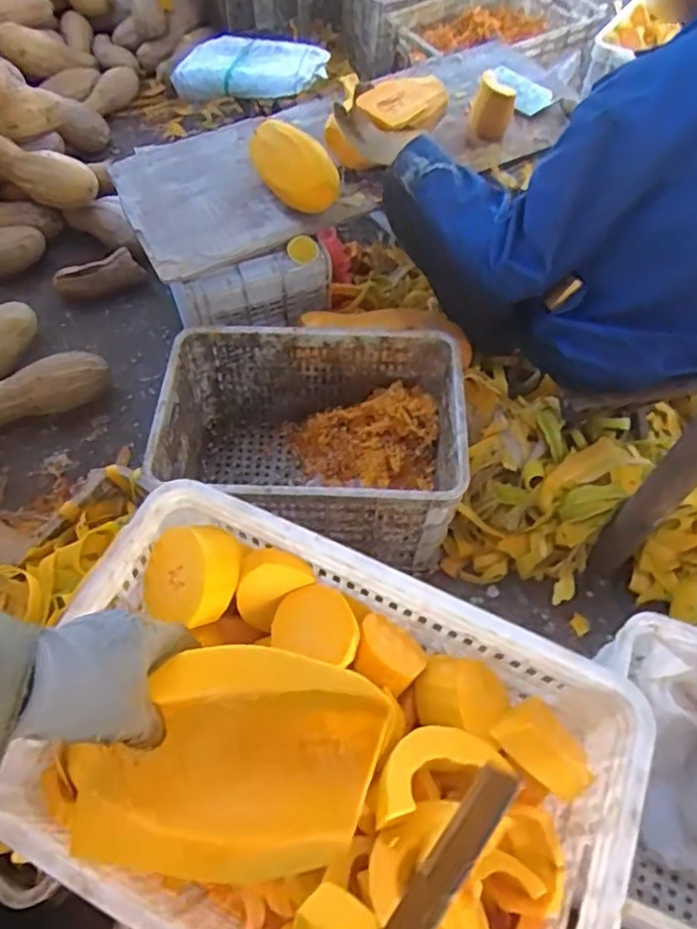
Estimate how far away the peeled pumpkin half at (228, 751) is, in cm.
43.0
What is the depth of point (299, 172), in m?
1.240
